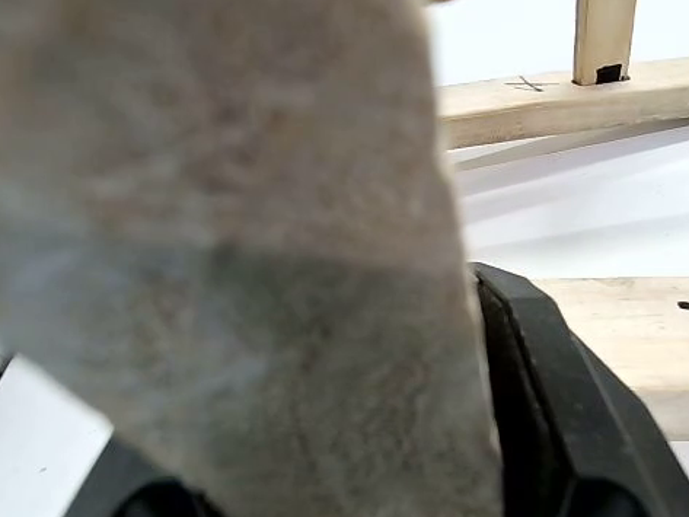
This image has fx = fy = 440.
how far away is pixel x=640, y=120 from pixel x=631, y=88
Answer in centimeters. No need to be exact. Tell me briefly.
About 2 cm apart.
How far from the camera would you say pixel x=32, y=206 is in centimeters? No need to be exact. Tell me briefly.
4 cm.
Quick one: depth of pixel x=562, y=105 in centimeters? No need to be exact. Tell me briefly.
22 cm, roughly.
